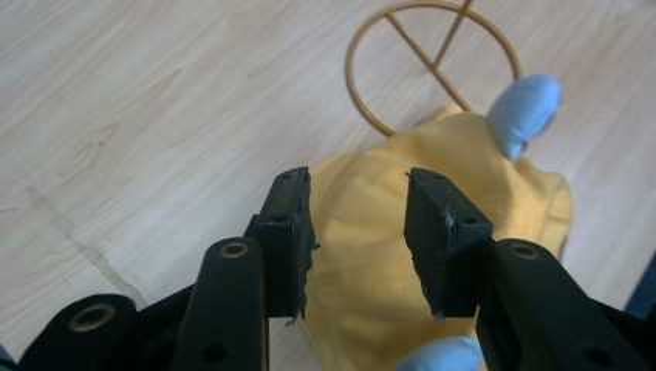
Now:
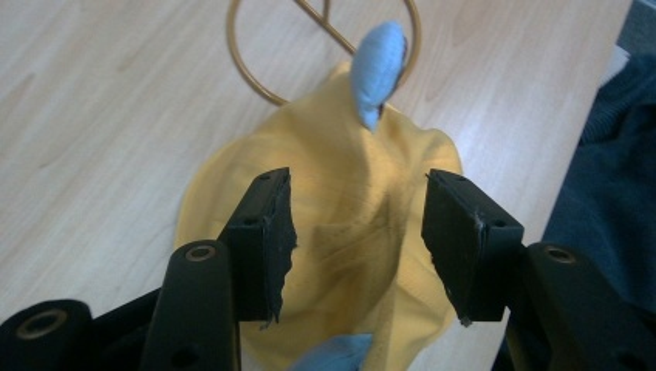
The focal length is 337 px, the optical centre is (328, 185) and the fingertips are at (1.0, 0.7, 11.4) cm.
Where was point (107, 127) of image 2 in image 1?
[230, 123]
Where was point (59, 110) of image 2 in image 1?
[194, 102]
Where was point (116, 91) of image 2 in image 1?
[243, 95]
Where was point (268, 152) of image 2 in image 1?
[388, 167]
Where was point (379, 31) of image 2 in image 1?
[539, 80]
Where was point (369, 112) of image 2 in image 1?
[515, 145]
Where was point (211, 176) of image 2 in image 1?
[319, 181]
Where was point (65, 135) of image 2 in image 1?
[195, 123]
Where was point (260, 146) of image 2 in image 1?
[379, 161]
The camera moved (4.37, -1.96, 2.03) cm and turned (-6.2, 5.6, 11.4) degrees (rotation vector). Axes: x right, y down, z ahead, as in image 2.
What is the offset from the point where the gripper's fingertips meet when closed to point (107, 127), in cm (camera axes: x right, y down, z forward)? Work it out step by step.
Match in image 1: (230, 123)
Lens distortion: small
With the camera's turn undone = (230, 123) rotated by (6.2, -5.6, -11.4) degrees = (176, 107)
Parallax in x = 176 - 107 = 69 px
Pixels from centre = 176 - 328 = -152 px
Depth = (focal length * move right - pixels from centre * move ahead) / parallax = (337 * 4.37 - (-152) * 2.03) / 69 = (1472.69 - (-308.56)) / 69 = 1781.25 / 69 = 25.8 cm
Right of the camera: about -17.1 cm
Down from the camera: about -4.5 cm
Offset = (right, down, depth) - fingertips = (-17.1, -4.5, 25.8) - (1.0, 0.7, 11.4) = (-18.1, -5.2, 14.4) cm
Would closing now pinch that exact spot? no
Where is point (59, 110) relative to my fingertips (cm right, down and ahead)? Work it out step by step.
Match in image 1: (194, 102)
Lens distortion: small
With the camera's turn undone = (194, 102) rotated by (6.2, -5.6, -11.4) degrees = (131, 91)
Parallax in x = 131 - 59 = 72 px
Pixels from centre = 131 - 328 = -197 px
Depth = (focal length * move right - pixels from centre * move ahead) / parallax = (337 * 4.37 - (-197) * 2.03) / 72 = (1472.69 - (-399.91)) / 72 = 1872.6 / 72 = 26.0 cm
Right of the camera: about -21.0 cm
Down from the camera: about -5.9 cm
Offset = (right, down, depth) - fingertips = (-21.0, -5.9, 26.0) - (1.0, 0.7, 11.4) = (-22.0, -6.6, 14.6) cm
Would closing now pinch that exact spot? no
